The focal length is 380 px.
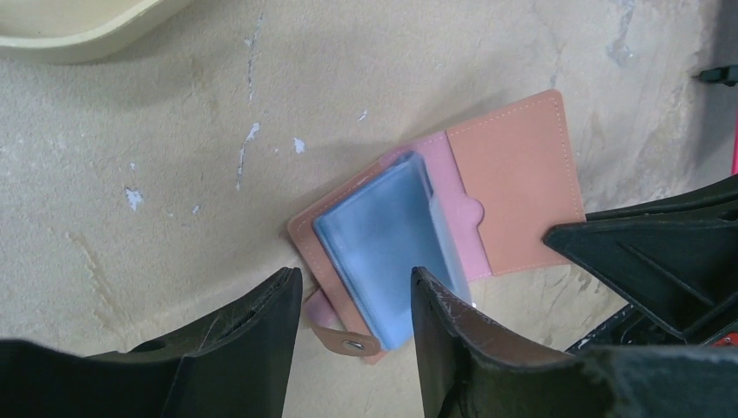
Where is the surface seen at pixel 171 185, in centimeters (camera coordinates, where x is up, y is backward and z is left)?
(1.1, -15.2, 8.3)

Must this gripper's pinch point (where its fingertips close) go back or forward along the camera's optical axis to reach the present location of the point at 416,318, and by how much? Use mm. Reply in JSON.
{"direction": "back", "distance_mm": 25}

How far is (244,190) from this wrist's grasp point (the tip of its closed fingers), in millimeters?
64

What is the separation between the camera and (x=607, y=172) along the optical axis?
313mm

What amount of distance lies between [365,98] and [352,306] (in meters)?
0.104

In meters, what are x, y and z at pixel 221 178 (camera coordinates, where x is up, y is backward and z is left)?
(0.015, -0.161, 0.066)

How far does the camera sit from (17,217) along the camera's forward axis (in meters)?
0.129

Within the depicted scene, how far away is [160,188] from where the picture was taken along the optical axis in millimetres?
150

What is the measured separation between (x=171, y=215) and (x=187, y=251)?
17 millimetres

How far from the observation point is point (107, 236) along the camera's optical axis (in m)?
0.143

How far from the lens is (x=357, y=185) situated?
7.18 inches

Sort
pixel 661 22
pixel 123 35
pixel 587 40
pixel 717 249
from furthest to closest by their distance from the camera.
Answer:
pixel 661 22
pixel 587 40
pixel 717 249
pixel 123 35

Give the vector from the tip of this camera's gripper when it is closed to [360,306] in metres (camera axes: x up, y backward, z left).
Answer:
(-0.021, -0.036, -0.001)

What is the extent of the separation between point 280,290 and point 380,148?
10.8 cm

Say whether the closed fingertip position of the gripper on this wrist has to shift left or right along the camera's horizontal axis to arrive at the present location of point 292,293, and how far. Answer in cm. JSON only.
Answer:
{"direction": "left", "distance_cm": 2.0}

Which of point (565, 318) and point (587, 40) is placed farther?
point (565, 318)

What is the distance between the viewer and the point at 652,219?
18.7 centimetres

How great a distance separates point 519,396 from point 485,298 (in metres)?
0.229

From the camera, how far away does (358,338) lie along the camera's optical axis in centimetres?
18.0

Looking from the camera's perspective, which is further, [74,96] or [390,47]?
[390,47]

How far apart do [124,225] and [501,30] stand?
0.224m

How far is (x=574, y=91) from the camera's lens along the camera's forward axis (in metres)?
0.271

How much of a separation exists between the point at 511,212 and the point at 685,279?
0.090 meters

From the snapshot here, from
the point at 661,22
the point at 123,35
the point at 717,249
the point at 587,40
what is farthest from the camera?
the point at 661,22

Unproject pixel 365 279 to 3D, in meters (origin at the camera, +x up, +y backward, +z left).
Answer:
(-0.032, -0.183, 0.005)

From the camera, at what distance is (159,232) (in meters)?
0.153

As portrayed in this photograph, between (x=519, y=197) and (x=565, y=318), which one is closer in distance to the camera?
(x=519, y=197)
